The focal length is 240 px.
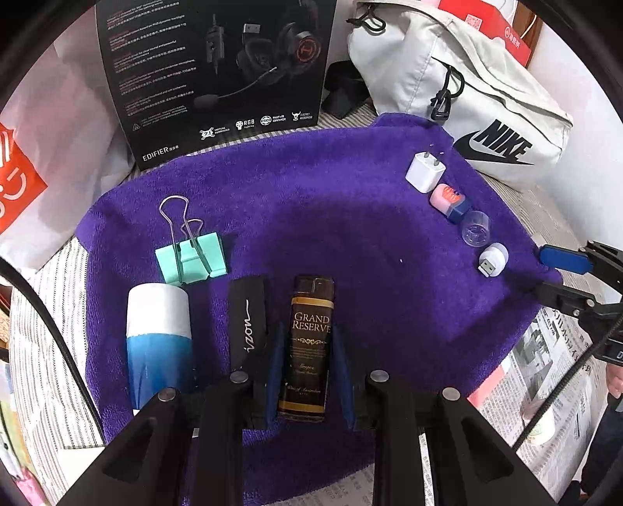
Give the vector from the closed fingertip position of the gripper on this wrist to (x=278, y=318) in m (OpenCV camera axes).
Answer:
(-0.016, -0.008, 0.001)

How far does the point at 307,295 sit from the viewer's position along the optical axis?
128 mm

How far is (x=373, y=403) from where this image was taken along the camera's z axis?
69 millimetres

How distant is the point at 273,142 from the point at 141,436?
191mm

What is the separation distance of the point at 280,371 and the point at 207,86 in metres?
0.230

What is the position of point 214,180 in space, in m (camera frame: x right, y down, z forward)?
(-0.069, -0.068, 0.159)

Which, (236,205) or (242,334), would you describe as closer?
(242,334)

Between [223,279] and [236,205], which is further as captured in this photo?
[236,205]

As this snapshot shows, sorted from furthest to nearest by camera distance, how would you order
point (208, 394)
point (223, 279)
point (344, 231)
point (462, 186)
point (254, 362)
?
point (462, 186), point (344, 231), point (223, 279), point (254, 362), point (208, 394)

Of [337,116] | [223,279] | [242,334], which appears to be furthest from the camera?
[337,116]

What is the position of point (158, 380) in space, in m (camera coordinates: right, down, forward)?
(-0.064, 0.047, 0.080)

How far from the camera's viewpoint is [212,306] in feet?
0.428

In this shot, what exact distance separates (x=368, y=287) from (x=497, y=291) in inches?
4.78

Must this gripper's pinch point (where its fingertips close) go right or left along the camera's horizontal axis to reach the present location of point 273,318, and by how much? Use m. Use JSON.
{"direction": "left", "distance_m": 0.019}

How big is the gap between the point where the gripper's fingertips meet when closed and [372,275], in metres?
0.056

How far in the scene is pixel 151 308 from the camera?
0.094 meters

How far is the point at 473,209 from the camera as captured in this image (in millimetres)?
193

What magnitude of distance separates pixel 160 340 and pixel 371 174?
20.4cm

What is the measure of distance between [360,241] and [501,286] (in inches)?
5.36

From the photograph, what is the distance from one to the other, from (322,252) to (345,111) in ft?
0.744

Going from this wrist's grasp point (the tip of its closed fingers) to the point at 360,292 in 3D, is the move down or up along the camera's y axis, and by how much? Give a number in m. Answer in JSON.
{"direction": "up", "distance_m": 0.022}

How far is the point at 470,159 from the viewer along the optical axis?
8.81 inches

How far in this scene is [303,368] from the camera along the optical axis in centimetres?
10.8

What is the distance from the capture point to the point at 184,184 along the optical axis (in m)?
0.150

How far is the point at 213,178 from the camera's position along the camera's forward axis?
0.520 feet

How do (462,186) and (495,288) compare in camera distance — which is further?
(462,186)

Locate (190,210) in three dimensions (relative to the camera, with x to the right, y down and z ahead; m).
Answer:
(-0.087, -0.045, 0.159)
